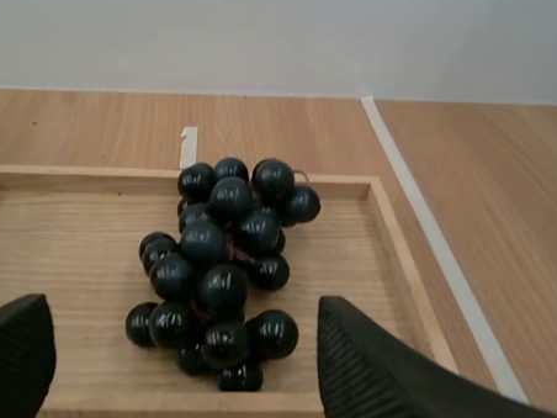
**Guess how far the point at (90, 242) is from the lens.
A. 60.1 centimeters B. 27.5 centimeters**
B

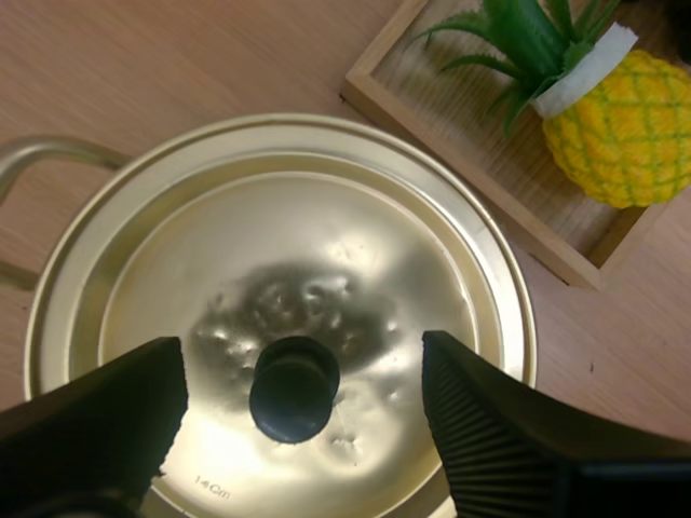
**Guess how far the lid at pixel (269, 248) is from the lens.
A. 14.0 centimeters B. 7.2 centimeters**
A

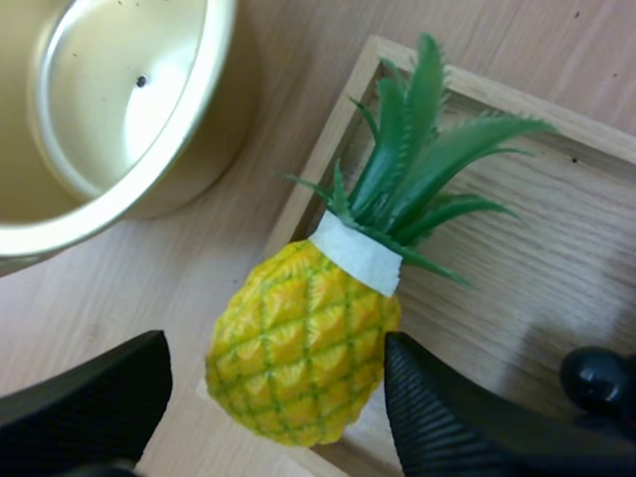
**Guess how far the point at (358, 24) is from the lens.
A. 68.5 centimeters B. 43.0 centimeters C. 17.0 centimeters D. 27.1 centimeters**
C

